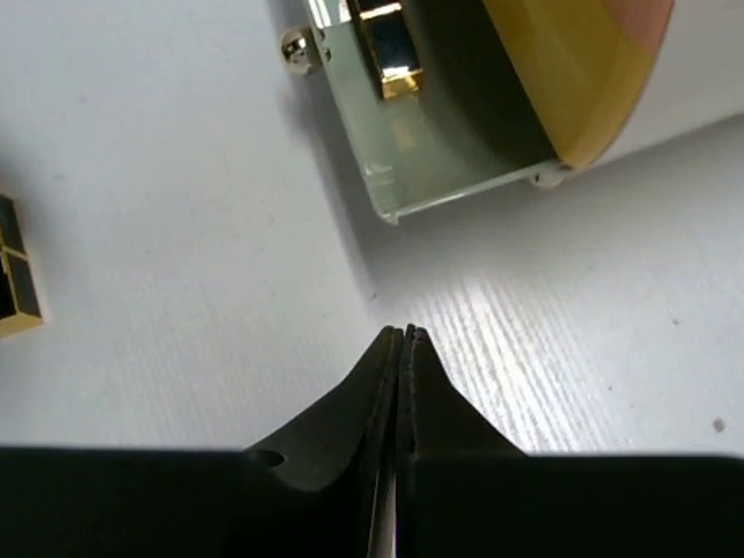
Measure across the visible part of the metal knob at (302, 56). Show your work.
Actual span: about 2.2 cm
Opposite edges: (288, 29), (310, 72)
Span in pixels = sqrt((310 - 288)^2 + (72 - 29)^2) = 48 px
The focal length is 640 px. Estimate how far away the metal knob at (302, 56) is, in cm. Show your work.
Depth = focal length * actual span / span in pixels = 640 * 2.2 / 48 = 29.3 cm
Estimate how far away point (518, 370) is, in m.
0.326
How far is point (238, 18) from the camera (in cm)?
37.9
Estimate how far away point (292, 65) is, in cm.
30.6
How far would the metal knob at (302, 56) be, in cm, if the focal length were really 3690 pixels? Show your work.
Depth = focal length * actual span / span in pixels = 3690 * 2.2 / 48 = 169.1 cm
